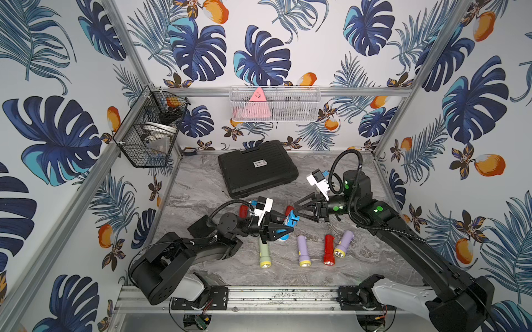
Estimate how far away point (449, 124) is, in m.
0.772
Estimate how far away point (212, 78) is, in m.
0.925
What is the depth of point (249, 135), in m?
1.201
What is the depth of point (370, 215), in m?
0.527
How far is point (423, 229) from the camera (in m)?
0.898
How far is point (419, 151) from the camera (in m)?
0.923
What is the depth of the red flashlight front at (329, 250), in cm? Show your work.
Edge pixels: (329, 234), (329, 266)
True size ≈ 12.7 cm
Size in pixels = 266 - 234 = 32 px
Focal length ≈ 210 px
Distance from the camera = focal length * true size / size in pixels = 210 * 12.7 / 32 = 83.3 cm
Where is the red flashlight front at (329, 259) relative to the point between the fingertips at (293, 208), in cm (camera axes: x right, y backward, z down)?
16.3, -16.4, 23.0
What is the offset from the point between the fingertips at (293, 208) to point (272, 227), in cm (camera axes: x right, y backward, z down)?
-6.7, 3.0, 5.2
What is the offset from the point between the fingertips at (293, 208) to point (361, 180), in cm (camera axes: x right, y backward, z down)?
16.4, 11.4, -9.0
